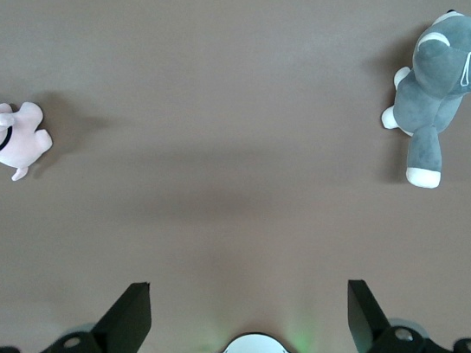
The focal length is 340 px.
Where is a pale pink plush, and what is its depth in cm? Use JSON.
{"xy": [17, 137], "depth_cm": 57.7}
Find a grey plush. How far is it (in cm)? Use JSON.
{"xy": [442, 94], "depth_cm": 49.9}
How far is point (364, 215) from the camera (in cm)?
66.2
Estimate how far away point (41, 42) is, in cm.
60.8
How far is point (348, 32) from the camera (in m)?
0.589
